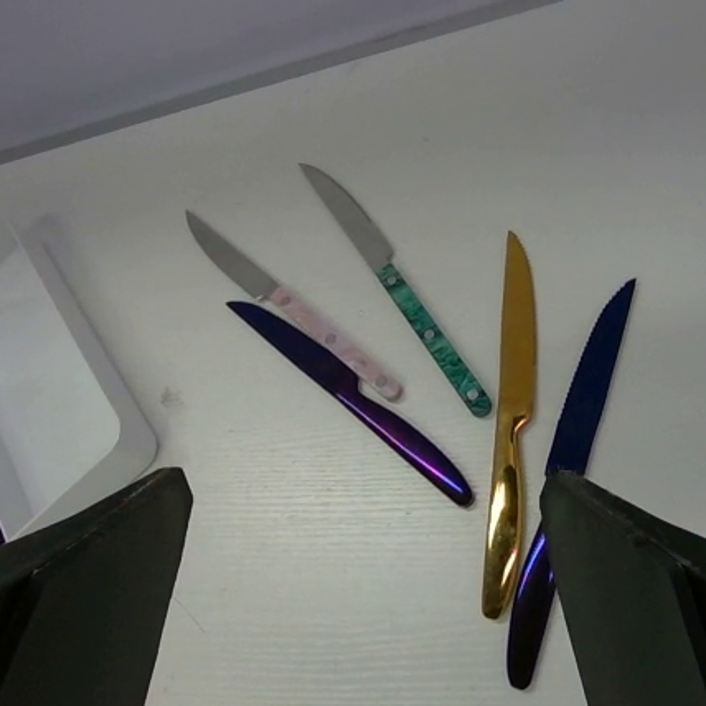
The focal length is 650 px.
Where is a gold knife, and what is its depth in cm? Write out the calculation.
Location: (518, 301)
Endpoints: (499, 618), (525, 253)
Size in the image = sqrt((525 - 499)**2 + (618 - 253)**2) = 366 px
Actual size ~ 20.0 cm
Distance from the camera = focal length * actual size / size in the image = 650 * 20.0 / 366 = 35.5 cm
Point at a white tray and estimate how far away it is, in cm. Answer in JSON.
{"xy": [56, 429], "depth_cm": 45.2}
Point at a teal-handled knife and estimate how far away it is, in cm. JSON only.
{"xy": [375, 248], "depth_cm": 41.2}
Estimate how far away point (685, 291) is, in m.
0.33
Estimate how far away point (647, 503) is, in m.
0.31
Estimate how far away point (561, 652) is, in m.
0.30
